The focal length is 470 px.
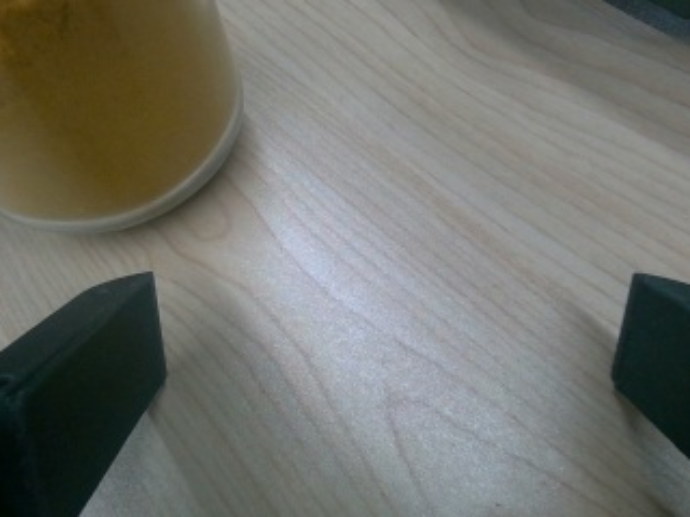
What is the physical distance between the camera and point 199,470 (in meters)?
0.076

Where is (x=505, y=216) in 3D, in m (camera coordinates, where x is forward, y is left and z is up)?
(0.097, -0.033, 0.009)

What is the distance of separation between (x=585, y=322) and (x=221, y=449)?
68 millimetres

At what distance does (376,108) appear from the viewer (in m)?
0.111

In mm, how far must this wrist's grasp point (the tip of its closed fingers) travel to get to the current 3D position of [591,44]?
84

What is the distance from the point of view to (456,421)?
78 millimetres

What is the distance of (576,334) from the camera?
0.085 meters

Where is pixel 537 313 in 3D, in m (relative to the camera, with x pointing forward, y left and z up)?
(0.087, -0.036, -0.010)

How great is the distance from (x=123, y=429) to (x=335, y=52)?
100 mm

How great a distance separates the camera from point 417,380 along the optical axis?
81mm

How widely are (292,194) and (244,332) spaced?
31mm

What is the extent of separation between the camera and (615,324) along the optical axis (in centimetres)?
8.6

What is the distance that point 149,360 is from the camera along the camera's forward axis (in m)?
0.068

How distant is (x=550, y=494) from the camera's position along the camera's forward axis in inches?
2.87

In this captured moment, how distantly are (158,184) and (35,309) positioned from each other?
3.4 cm

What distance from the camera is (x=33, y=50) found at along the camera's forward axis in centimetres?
6.2

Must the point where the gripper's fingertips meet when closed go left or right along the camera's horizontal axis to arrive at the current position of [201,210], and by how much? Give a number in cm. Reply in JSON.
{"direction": "left", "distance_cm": 3.9}

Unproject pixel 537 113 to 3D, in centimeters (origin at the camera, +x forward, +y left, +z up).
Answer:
(11.0, -4.5, 3.4)

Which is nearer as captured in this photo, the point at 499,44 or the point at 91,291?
the point at 91,291

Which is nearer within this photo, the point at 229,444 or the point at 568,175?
the point at 229,444

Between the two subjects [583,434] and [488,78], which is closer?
[583,434]

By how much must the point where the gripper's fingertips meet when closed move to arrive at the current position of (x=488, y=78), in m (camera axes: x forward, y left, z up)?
(0.003, -0.026, 0.051)

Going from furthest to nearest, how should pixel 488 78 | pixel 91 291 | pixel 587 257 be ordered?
1. pixel 488 78
2. pixel 587 257
3. pixel 91 291

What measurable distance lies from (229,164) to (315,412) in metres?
0.057

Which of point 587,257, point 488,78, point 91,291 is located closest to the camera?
point 91,291

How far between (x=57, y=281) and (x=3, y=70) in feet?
0.144

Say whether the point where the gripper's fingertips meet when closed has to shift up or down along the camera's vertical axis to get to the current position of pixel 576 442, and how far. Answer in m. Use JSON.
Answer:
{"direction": "down", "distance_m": 0.024}
